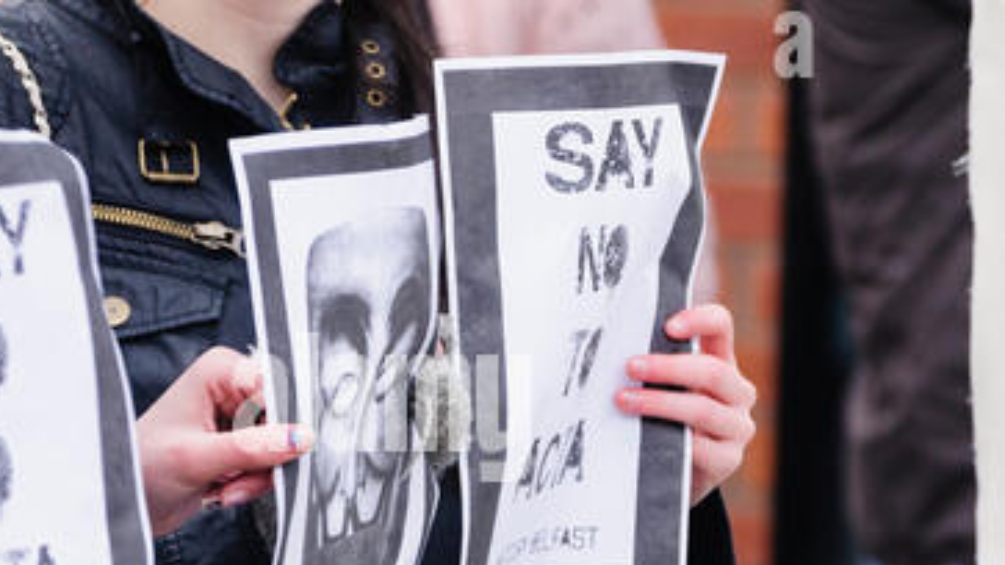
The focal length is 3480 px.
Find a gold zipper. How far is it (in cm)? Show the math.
Position in the image: (173, 228)
Endpoints: (92, 209), (242, 245)
Size in the image = sqrt((242 - 92)^2 + (245 - 209)^2) = 154 px
True size: about 7.6 cm
Distance = focal length * true size / size in the image = 3480 * 7.6 / 154 = 171.7 cm
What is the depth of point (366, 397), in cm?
167.9
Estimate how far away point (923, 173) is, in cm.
243.3
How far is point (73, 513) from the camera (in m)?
1.610
